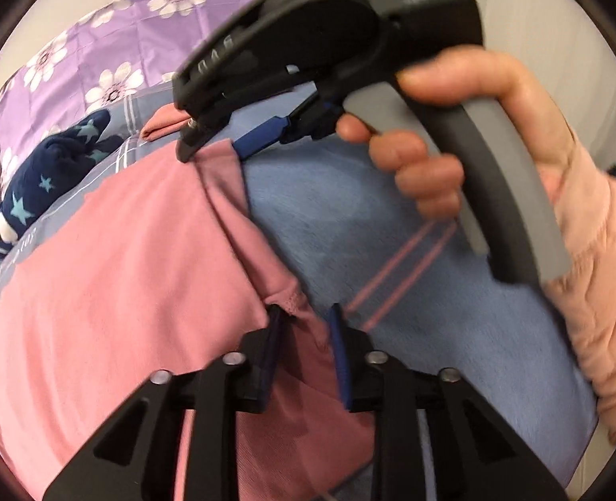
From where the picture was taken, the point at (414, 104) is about 7.8 centimeters away.
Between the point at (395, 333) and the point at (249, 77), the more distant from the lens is the point at (395, 333).
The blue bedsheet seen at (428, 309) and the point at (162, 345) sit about 14.3 centimeters from each other.
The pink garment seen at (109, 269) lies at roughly 12.8 centimeters from the camera.
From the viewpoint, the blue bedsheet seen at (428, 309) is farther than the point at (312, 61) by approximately 4.3 centimeters.
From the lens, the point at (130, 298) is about 11.3 centimeters away.
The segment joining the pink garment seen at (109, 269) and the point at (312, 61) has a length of 17.2 centimeters.
